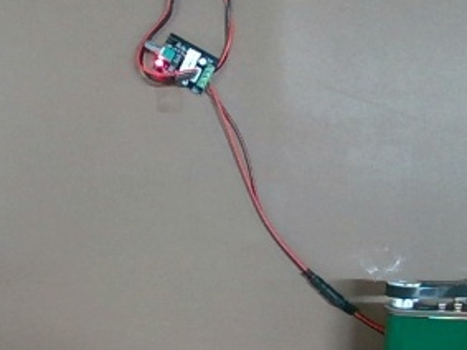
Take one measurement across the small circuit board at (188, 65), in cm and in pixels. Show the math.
True size ≈ 5.0 cm
Edge pixels: (159, 49), (210, 77)
Apparent size = sqrt((210 - 159)^2 + (77 - 49)^2) = 58 px
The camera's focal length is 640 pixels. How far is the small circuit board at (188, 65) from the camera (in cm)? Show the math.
Distance = focal length * true size / apparent size = 640 * 5.0 / 58 = 55.2 cm
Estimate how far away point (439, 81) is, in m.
0.571
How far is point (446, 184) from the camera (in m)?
0.583
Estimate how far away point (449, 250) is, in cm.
59.0
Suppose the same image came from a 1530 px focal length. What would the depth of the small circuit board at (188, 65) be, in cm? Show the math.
Distance = focal length * true size / apparent size = 1530 * 5.0 / 58 = 131.9 cm
